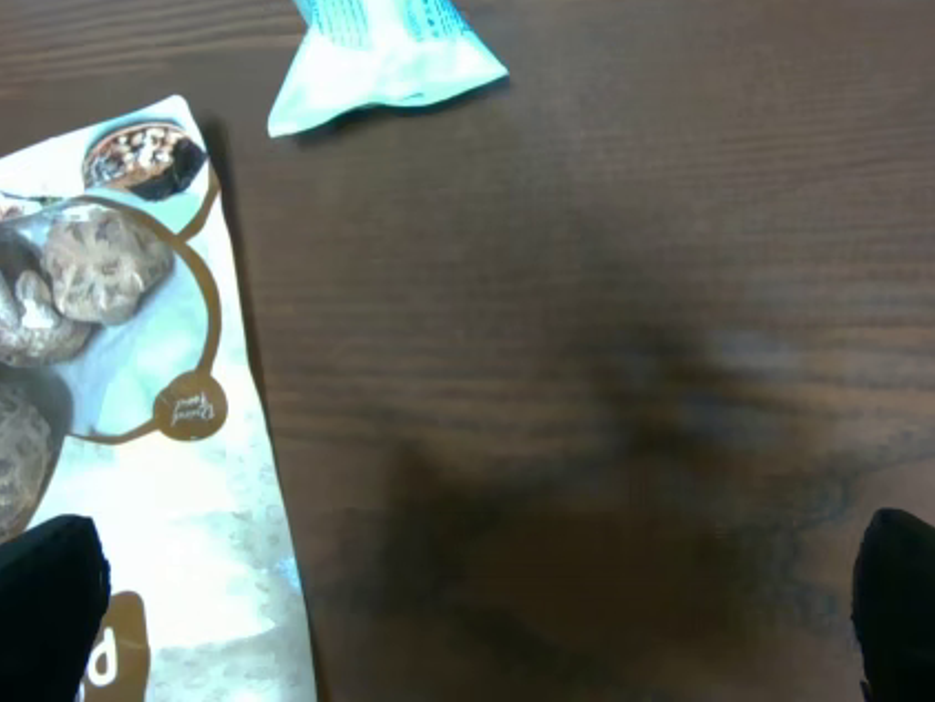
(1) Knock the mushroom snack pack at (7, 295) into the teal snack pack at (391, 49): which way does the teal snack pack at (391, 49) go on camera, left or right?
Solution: right
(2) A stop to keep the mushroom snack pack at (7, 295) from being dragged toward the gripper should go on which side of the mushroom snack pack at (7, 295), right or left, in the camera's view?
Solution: right
